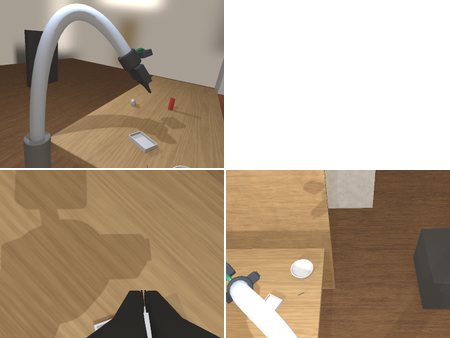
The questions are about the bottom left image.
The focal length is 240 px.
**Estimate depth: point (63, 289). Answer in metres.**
The camera is 0.325 metres from point (63, 289).

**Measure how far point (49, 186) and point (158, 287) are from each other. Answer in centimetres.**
About 22.8 centimetres, straight-line.

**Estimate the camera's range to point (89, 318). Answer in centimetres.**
That's 31.5 centimetres.

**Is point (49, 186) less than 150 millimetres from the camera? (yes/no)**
no

